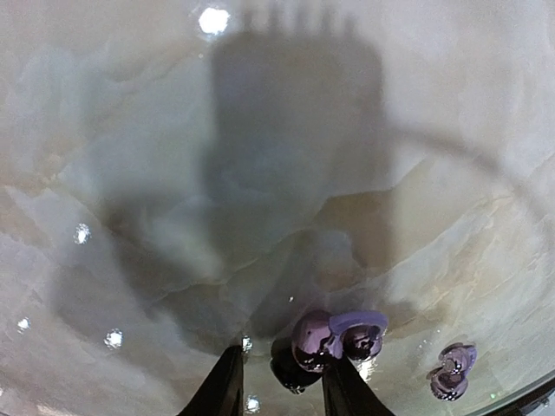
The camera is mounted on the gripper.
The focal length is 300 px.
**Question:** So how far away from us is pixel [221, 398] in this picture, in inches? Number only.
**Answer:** 2.5

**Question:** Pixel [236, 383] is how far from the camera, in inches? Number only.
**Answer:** 3.1

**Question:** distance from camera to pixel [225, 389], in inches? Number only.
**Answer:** 2.6

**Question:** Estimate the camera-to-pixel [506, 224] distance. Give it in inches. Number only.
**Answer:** 3.1

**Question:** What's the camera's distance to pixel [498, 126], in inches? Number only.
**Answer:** 2.5

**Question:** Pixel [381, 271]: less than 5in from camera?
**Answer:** Yes.

